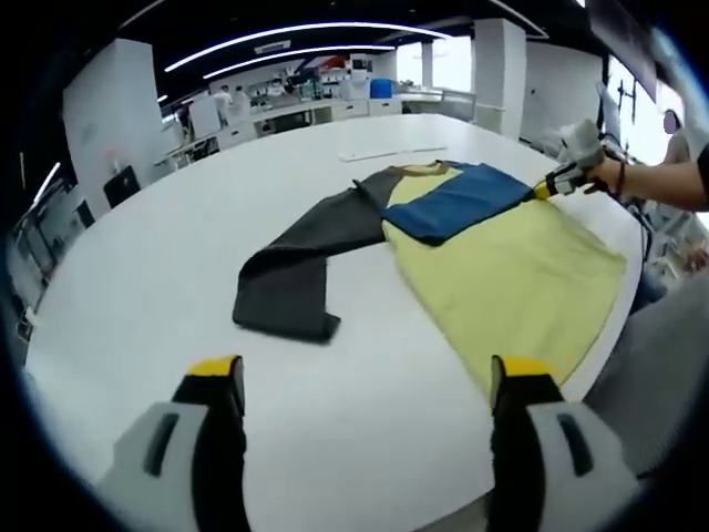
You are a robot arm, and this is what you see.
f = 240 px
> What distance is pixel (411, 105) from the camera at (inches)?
The depth is 109.1 in.
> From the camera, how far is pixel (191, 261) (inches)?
About 11.3 in from the camera.
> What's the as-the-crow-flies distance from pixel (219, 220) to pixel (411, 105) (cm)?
Somewhere around 337.3 cm.
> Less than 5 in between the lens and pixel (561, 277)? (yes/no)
No
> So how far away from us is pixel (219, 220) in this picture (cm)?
It's roughly 36.3 cm from the lens.
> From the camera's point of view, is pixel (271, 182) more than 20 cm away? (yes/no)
Yes
